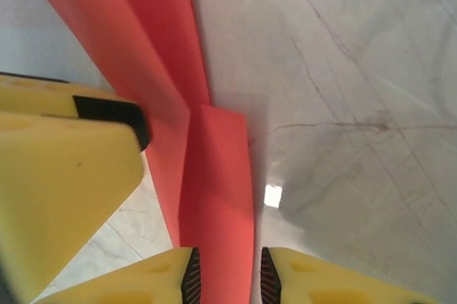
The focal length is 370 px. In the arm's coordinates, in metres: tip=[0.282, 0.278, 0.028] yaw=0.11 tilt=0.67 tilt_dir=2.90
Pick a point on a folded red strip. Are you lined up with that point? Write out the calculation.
Folded red strip: pixel (220, 200)
Going straight down, the gripper lands at: (267, 234)
Gap right in the image ≈ -0.015 m
Gap up in the image ≈ 0.007 m
Image right, in the arm's axes = (cos(yaw), sin(yaw)) = (cos(0.11), sin(0.11)) = (0.994, 0.110)
Image up, in the arm's axes = (-sin(yaw), cos(yaw)) = (-0.110, 0.994)
Move = gap right · image right + gap up · image up = -0.015 · (0.994, 0.110) + 0.007 · (-0.110, 0.994) = (-0.016, 0.005) m
Target = tip + move = (0.282, 0.278) + (-0.016, 0.005) = (0.266, 0.283) m
Distance to move = √((-0.016)² + 0.005²) = 0.017 m
Lined up (within 0.02 m)? 0.017 < 0.02, so yes
